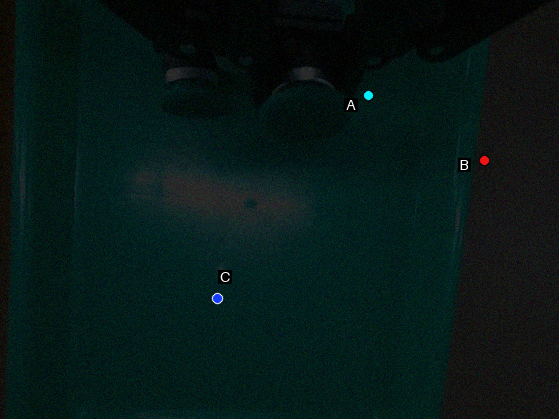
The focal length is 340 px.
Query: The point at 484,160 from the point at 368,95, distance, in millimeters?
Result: ~90 mm
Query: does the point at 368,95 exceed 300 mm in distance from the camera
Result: No
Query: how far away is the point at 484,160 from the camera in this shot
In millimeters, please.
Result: ~220 mm
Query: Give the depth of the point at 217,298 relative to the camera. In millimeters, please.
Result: ~212 mm
